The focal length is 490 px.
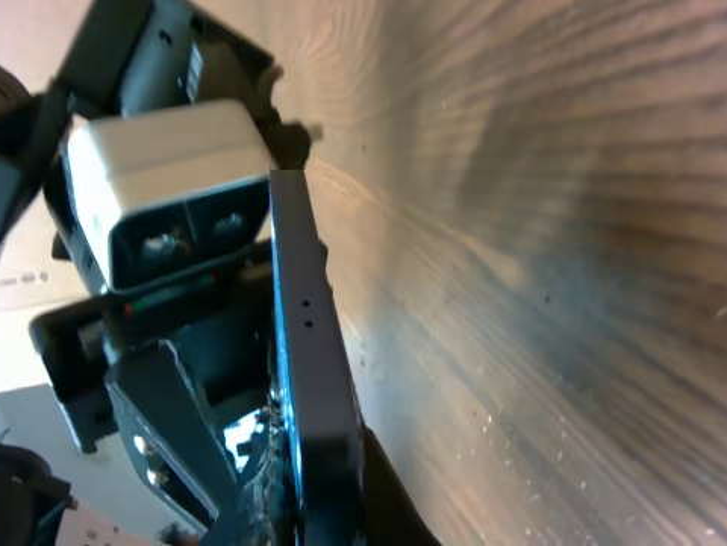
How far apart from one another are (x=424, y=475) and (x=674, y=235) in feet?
0.816

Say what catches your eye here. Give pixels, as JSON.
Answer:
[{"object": "phone", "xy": [309, 342]}]

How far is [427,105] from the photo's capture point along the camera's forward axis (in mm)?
218

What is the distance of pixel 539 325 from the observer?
166 millimetres

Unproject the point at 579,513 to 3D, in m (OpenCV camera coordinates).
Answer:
(0.070, 0.079, 0.164)

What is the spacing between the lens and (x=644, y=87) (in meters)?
0.112

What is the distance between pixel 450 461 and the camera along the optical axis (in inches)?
10.53

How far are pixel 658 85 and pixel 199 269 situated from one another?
13.1cm

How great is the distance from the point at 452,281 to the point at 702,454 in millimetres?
124

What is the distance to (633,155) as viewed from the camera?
11.8 centimetres

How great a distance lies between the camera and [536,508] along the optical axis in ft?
0.619

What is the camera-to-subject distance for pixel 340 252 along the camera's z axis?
0.439 metres

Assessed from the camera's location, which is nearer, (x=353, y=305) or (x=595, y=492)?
(x=595, y=492)

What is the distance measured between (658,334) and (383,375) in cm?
26.1

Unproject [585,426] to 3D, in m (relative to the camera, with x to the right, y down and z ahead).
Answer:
(0.068, 0.047, 0.153)

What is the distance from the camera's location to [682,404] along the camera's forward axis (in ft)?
0.386

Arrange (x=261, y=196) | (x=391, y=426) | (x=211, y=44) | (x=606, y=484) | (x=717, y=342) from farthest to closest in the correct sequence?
1. (x=391, y=426)
2. (x=211, y=44)
3. (x=606, y=484)
4. (x=261, y=196)
5. (x=717, y=342)

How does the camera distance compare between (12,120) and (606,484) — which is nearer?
(606,484)
